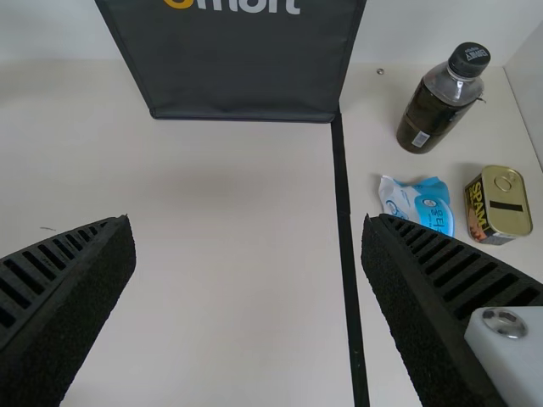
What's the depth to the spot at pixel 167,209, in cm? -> 46.9
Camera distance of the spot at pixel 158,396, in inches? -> 14.7
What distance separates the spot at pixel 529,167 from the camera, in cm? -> 50.8
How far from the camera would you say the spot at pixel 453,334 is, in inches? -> 2.5
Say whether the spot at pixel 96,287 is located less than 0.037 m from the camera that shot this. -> No.
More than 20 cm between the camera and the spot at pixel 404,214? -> Yes.
